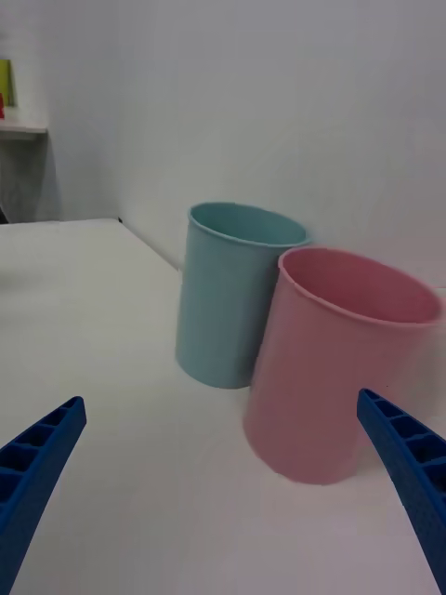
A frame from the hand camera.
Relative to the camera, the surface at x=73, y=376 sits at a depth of 488 mm.
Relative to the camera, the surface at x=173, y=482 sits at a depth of 380 mm.
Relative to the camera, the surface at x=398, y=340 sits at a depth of 306 mm.
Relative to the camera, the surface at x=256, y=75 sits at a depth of 541 mm.
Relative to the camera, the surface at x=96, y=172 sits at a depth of 1112 mm.
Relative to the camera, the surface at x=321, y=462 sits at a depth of 391 mm.
